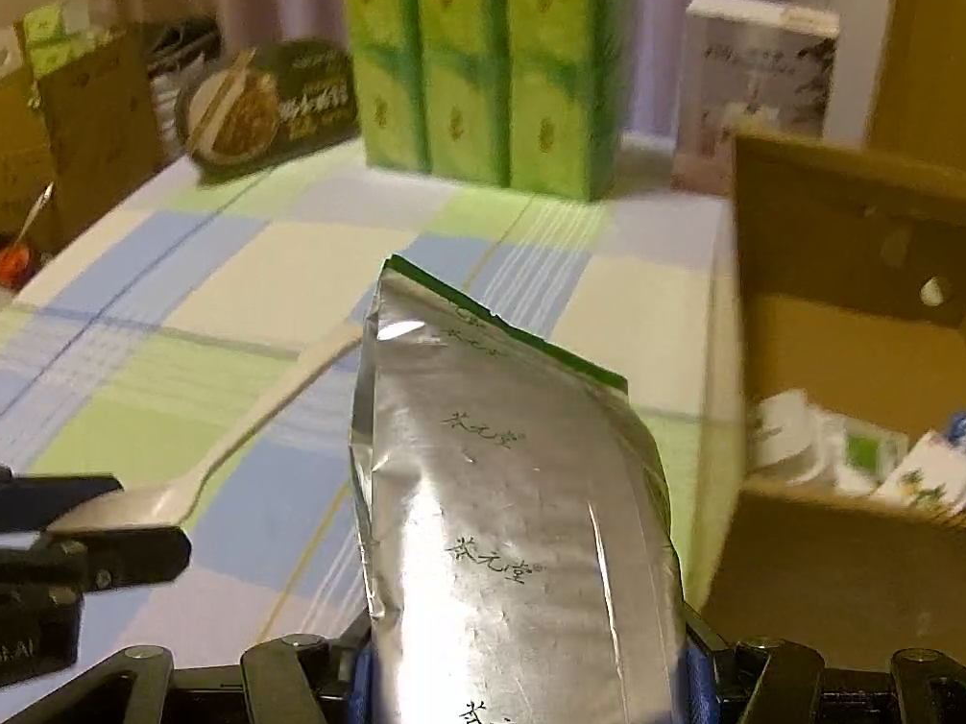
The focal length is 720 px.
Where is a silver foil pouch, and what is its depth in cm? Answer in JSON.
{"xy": [519, 560], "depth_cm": 11.5}
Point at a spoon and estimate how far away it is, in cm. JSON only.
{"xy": [156, 503], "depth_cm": 21.5}
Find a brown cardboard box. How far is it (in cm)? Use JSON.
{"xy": [844, 234], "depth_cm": 46.3}
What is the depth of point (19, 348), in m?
0.48
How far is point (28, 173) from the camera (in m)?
1.02
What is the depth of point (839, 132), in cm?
77.6
